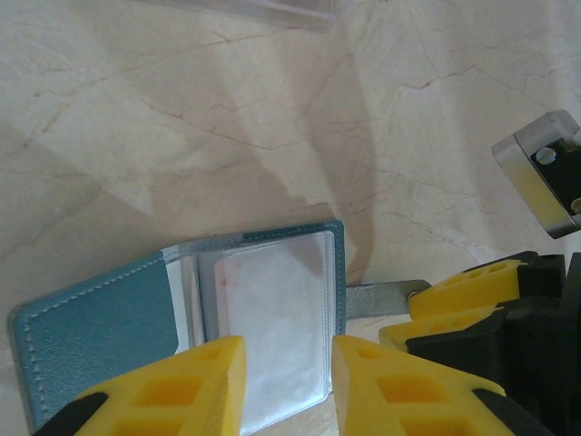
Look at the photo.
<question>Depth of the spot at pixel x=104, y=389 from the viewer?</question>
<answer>Around 0.064 m.</answer>
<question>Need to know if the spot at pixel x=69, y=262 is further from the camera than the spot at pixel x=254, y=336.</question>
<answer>no</answer>
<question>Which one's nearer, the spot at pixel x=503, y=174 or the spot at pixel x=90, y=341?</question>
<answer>It's the spot at pixel x=90, y=341.</answer>
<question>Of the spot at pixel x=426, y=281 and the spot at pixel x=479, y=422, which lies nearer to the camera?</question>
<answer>The spot at pixel x=479, y=422 sits closer.</answer>
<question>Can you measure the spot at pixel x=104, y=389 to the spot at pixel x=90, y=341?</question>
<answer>Somewhere around 0.086 m.</answer>
